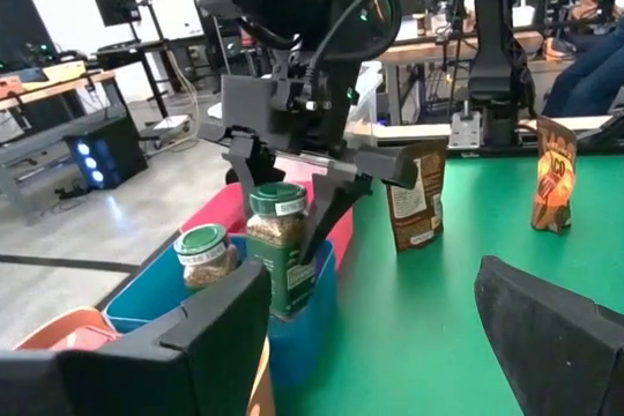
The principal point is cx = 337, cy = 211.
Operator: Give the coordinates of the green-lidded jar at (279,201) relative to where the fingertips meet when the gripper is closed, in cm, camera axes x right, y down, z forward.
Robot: [-5.4, -2.7, 17.2]
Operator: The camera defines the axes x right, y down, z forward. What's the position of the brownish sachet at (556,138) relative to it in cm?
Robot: [23.3, -7.9, 39.5]
